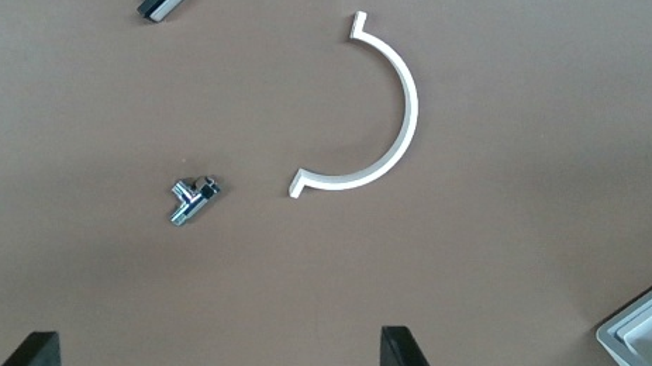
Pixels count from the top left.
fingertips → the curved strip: 0.395 meters
